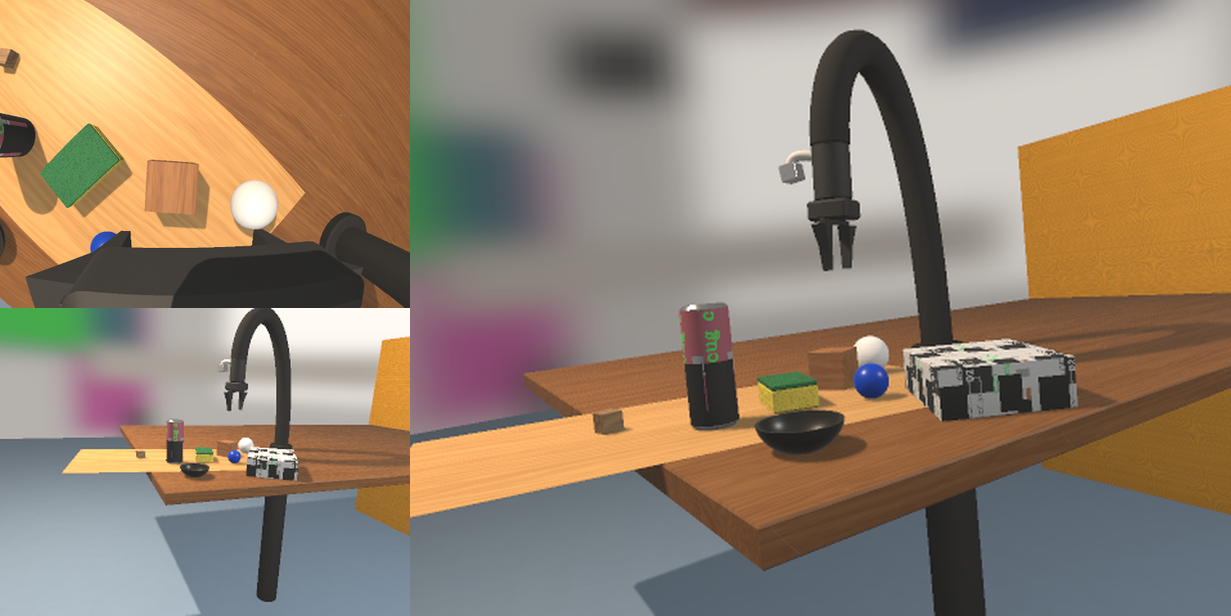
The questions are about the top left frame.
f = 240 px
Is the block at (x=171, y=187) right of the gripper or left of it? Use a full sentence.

Horizontally, the block at (x=171, y=187) is offset from the gripper to the left.

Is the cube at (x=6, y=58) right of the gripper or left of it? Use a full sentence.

Horizontally, the cube at (x=6, y=58) is offset from the gripper to the left.

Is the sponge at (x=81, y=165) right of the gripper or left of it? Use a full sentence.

Horizontally, the sponge at (x=81, y=165) is offset from the gripper to the left.

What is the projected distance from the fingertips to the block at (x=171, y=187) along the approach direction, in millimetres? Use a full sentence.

Counting only the direction the gripper points, the block at (x=171, y=187) is ahead of the jaw tips by 110 millimetres.

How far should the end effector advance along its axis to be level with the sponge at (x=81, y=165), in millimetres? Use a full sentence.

The gripper's remaining advance to be level with the sponge at (x=81, y=165) is 128 millimetres.

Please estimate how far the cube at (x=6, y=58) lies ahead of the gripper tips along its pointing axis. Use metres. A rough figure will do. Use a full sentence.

The forward distance from the fingertips along the gripper's axis to the cube at (x=6, y=58) is 0.14 metres.

